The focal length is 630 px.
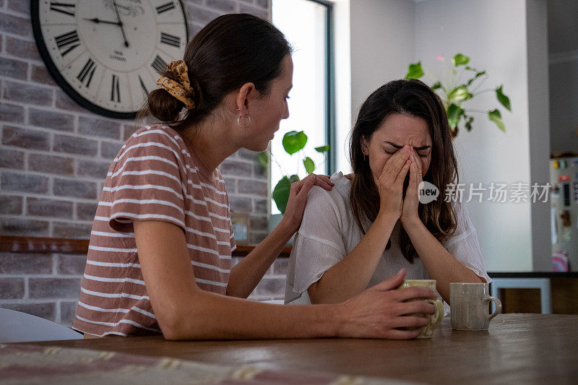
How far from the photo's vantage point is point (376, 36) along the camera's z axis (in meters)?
4.24

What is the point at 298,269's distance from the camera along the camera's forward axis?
1529 millimetres

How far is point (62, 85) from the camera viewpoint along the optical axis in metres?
2.64

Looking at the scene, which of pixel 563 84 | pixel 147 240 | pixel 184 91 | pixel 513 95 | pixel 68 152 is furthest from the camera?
pixel 563 84

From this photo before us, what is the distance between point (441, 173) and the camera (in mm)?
1764

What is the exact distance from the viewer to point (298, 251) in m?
1.55

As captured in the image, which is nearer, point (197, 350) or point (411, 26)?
point (197, 350)

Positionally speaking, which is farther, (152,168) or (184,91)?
(184,91)

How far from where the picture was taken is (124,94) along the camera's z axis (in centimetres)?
287

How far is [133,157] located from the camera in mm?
1109

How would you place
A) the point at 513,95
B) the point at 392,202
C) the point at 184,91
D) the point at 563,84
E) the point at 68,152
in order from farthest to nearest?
the point at 563,84 → the point at 513,95 → the point at 68,152 → the point at 392,202 → the point at 184,91

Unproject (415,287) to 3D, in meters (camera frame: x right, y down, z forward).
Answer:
(0.20, 0.15, 1.01)

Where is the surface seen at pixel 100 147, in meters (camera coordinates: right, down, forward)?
(-0.83, -0.20, 2.76)

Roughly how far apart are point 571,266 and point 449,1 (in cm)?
273

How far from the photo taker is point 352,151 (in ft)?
6.00

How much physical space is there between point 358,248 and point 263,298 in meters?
1.85

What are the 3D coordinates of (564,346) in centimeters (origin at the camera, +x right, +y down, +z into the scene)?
(41, 23, 94)

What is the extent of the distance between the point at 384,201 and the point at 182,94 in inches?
23.9

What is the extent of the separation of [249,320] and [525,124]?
338 cm

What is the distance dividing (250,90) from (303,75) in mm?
2714

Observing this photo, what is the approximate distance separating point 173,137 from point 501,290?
2637mm

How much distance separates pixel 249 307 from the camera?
3.18 ft
